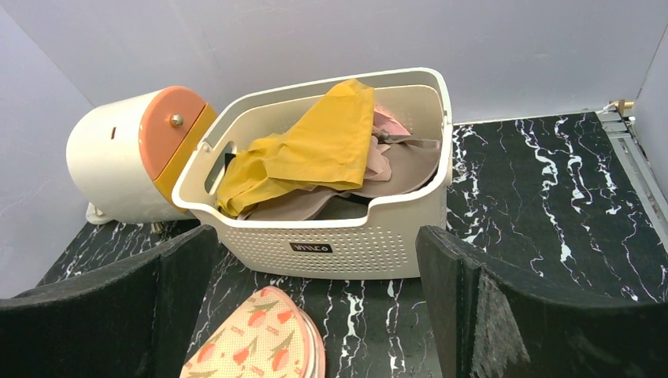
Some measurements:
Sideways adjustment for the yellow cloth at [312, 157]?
17 mm to the left.
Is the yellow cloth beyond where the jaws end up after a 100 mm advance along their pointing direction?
Yep.
